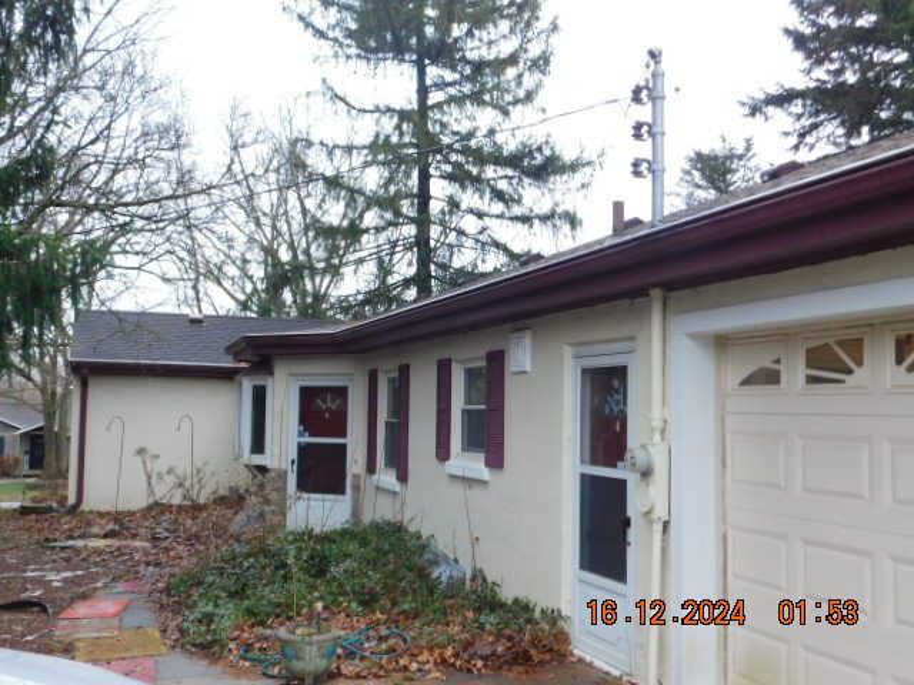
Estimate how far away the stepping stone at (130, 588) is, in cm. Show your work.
Endpoints: (113, 586), (146, 587)
Actual size ≈ 33.9 cm
Size in the image = √((146 − 113)² + (587 − 586)²) = 33 px
Focal length ≈ 880 px
Distance from the camera = focal length × actual size ÷ size in the image = 880 × 33.9 ÷ 33 = 904.0 cm
